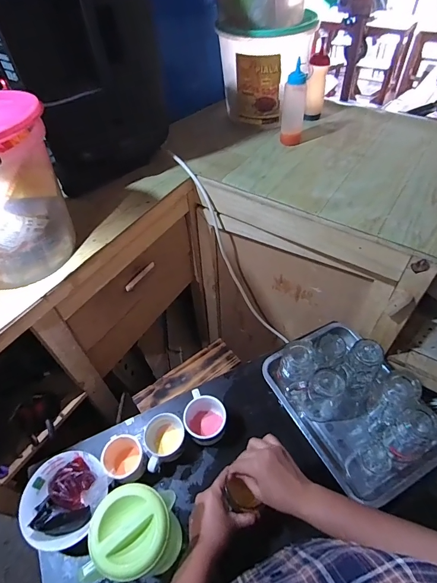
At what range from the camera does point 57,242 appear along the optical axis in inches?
25.27

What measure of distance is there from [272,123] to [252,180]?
0.869ft

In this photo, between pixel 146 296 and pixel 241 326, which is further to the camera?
pixel 241 326

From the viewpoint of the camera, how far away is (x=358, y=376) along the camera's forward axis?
0.747m

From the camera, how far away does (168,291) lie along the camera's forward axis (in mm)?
1037

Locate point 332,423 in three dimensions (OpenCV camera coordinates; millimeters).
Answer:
(247, 286, 750)

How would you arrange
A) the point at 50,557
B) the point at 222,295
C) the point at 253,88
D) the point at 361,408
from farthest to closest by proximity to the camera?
the point at 222,295 > the point at 253,88 > the point at 361,408 > the point at 50,557

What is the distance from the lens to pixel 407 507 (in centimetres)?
113.5

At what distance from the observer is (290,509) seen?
47.9 centimetres

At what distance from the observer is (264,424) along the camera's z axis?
77.2cm

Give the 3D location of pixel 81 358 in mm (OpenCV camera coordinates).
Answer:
(-310, 151, 777)

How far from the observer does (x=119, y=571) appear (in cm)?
45.2

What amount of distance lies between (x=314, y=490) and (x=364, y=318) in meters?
0.484

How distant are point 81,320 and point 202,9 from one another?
85.2 cm

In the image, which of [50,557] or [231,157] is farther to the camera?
[231,157]

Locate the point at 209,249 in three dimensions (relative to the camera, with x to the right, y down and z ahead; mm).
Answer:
(-27, -123, 1015)

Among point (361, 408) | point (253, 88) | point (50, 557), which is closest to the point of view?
point (50, 557)

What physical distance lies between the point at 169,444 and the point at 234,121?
89.1 cm

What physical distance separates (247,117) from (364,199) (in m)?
0.436

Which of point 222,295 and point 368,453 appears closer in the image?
point 368,453

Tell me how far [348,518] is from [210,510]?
212mm

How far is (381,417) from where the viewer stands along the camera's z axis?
0.684 meters

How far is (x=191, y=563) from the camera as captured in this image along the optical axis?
1.593ft
